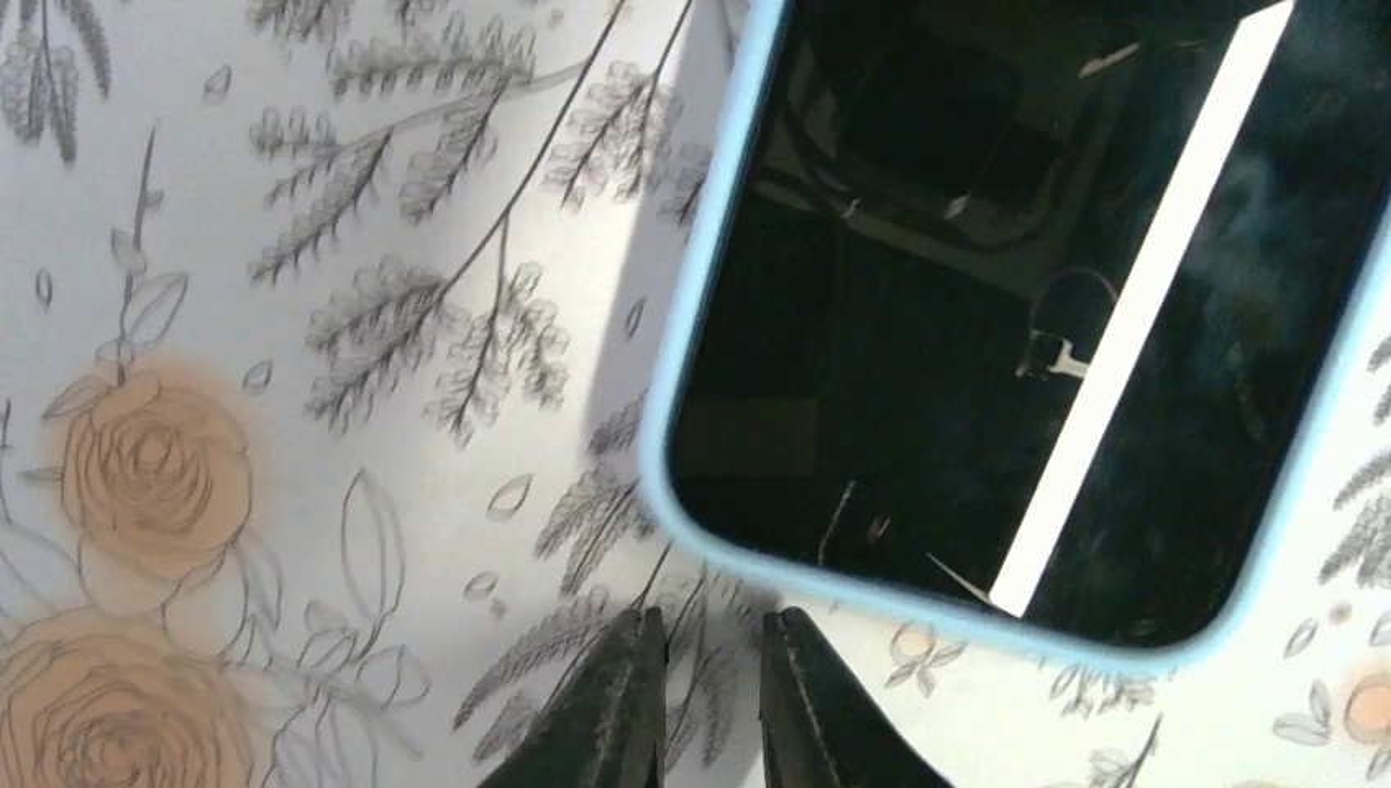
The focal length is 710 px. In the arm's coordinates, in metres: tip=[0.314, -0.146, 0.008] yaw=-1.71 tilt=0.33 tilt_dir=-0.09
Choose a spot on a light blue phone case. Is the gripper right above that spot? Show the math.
Light blue phone case: pixel (775, 573)
Spot straight below the gripper: (712, 641)
Error right in the image ≈ 0.009 m
Error up in the image ≈ 0.011 m
Image right, in the arm's axes = (cos(yaw), sin(yaw)) = (cos(-1.71), sin(-1.71)) = (-0.139, -0.990)
Image up, in the arm's axes = (-sin(yaw), cos(yaw)) = (0.990, -0.139)
Move = error right * image right + error up * image up = 0.009 * (-0.139, -0.990) + 0.011 * (0.990, -0.139) = (0.010, -0.010) m
Goal = tip + move = (0.314, -0.146) + (0.010, -0.010) = (0.324, -0.156) m
Length of the move = sqrt(0.010^2 + (-0.010)^2) = 0.014 m
Lined up (within 0.02 m)? 0.014 < 0.02, so yes
